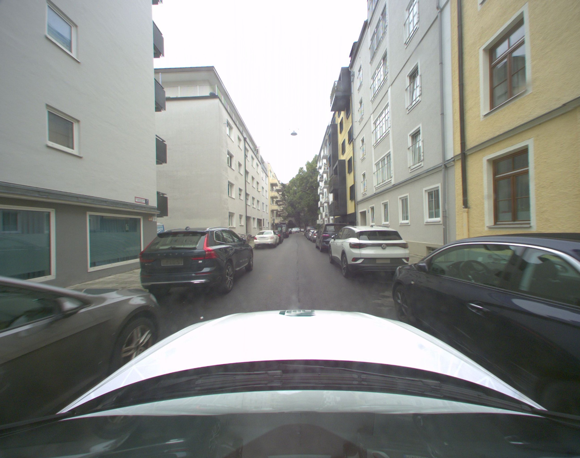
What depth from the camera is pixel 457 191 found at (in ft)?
25.4

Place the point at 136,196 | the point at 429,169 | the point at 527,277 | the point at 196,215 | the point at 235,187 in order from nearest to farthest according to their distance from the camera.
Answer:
1. the point at 527,277
2. the point at 136,196
3. the point at 429,169
4. the point at 196,215
5. the point at 235,187

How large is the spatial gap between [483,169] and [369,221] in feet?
34.5

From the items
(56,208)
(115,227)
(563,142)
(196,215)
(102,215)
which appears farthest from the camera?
(196,215)

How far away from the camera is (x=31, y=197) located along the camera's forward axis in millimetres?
4986

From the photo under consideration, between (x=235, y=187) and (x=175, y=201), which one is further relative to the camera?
(x=235, y=187)

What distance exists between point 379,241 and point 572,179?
13.1 ft

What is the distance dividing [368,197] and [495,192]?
35.4 feet

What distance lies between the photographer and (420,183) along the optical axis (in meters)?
9.94

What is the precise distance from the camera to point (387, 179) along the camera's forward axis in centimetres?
1350

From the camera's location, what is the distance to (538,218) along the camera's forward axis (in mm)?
5168

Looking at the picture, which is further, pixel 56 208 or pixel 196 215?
pixel 196 215

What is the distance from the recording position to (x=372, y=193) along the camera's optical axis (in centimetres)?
1617

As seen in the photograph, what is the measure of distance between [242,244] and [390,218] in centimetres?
975

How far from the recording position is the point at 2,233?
15.7 feet

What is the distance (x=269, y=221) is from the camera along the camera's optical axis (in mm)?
44240

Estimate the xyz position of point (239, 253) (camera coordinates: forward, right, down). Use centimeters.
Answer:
(653, -165, 76)

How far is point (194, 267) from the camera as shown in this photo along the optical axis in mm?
4646

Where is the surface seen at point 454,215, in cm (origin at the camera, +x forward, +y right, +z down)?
(789, 584, -45)

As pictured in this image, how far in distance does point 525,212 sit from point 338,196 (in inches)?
861

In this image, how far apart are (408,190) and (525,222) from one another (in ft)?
18.7

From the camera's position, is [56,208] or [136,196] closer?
[56,208]

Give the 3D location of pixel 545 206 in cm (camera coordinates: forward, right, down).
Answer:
(502, 582, -48)
